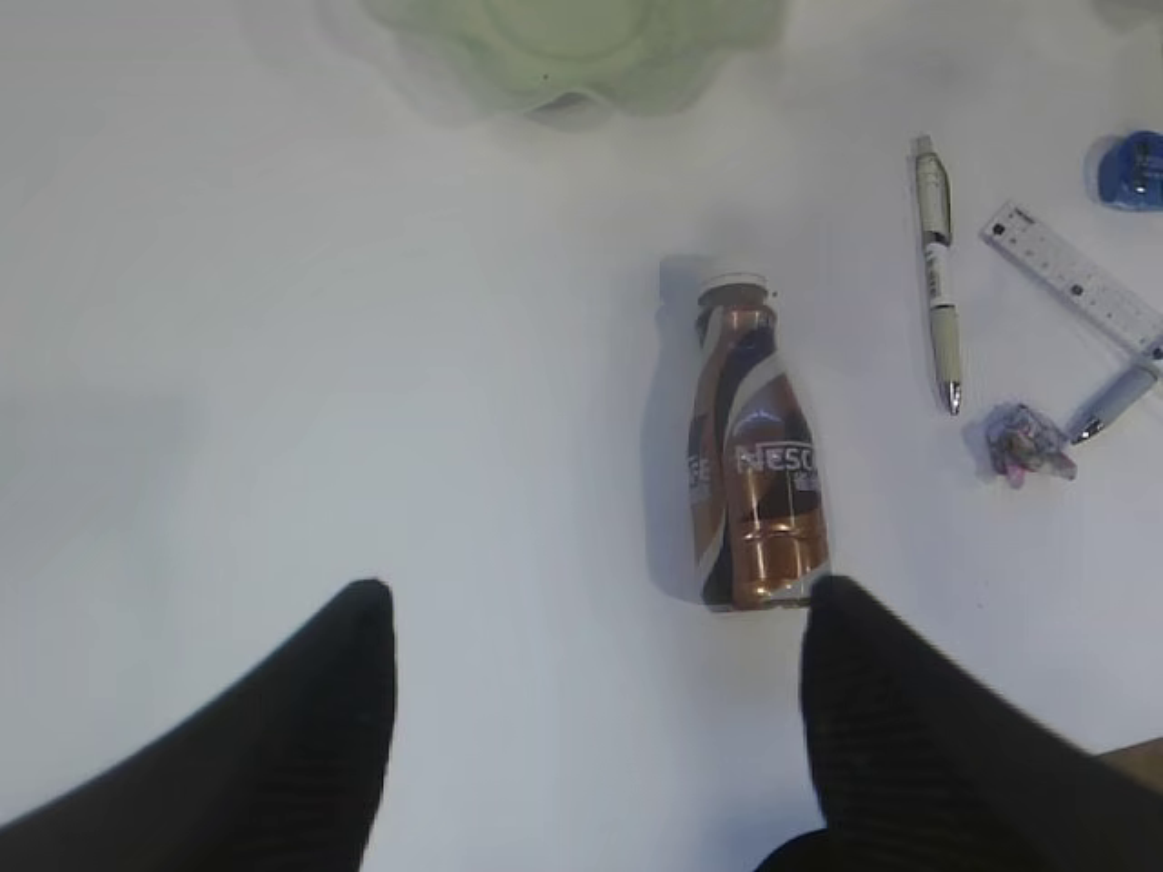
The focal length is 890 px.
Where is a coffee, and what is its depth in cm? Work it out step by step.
Location: (749, 464)
Opposite edges: (742, 274), (763, 609)
Apparent span = √((763 − 742)² + (609 − 274)²) = 336 px
Actual span ≈ 15.3 cm
Depth = focal length × actual span / apparent span = 890 × 15.3 / 336 = 40.5 cm
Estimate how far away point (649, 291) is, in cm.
45.4
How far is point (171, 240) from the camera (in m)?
0.44
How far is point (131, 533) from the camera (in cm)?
41.4
